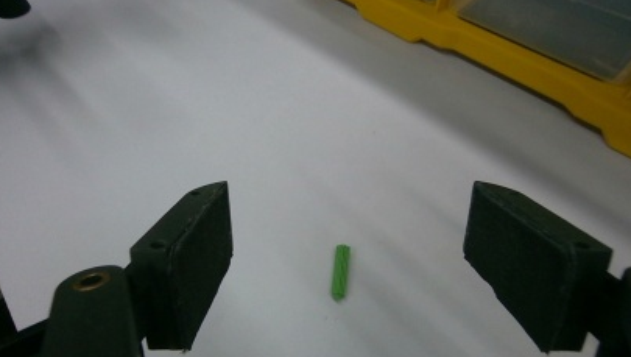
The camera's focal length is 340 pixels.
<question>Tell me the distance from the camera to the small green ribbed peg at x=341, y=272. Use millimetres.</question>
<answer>162 millimetres</answer>
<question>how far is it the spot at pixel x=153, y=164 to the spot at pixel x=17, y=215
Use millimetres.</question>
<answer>77 millimetres</answer>
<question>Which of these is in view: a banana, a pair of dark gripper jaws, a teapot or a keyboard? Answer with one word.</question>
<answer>Jaws</answer>
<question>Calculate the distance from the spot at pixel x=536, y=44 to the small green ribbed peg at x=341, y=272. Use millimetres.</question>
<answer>175 millimetres</answer>
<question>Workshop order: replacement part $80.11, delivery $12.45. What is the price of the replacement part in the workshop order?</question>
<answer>The replacement part costs $80.11.</answer>
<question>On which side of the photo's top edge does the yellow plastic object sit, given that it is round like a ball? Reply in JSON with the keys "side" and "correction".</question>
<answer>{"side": "right", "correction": "The yellow object is not round like a ball; it has long, fairly straight edges."}</answer>
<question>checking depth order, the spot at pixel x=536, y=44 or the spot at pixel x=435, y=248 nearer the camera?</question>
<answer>the spot at pixel x=435, y=248</answer>
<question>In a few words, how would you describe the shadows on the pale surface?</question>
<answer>Soft and blurry</answer>
